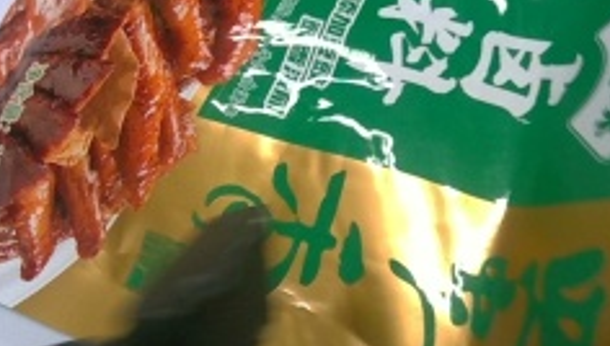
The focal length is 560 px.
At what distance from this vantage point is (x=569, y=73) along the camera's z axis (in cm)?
11.3

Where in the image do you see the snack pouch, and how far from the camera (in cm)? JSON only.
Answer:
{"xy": [476, 135], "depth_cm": 11.6}

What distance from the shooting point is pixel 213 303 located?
0.245 ft

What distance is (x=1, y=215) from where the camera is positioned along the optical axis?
161 millimetres

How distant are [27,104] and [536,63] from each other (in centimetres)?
13.8

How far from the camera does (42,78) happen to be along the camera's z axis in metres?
0.175

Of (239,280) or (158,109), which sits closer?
(239,280)

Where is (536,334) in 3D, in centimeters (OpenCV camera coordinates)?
(4.2, 2.9, 9.5)

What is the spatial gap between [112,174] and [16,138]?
3.6 centimetres

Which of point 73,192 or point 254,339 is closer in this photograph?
point 254,339

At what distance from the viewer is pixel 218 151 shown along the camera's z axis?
141 millimetres

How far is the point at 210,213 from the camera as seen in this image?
13.6 centimetres

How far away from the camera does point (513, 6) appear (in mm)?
126

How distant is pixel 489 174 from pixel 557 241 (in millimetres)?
20

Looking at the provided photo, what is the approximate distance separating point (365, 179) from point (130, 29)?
86 millimetres

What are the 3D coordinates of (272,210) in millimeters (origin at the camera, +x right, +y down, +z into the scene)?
(-7, 9, 129)

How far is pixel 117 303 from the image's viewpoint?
138mm

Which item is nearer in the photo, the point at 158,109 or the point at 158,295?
the point at 158,295
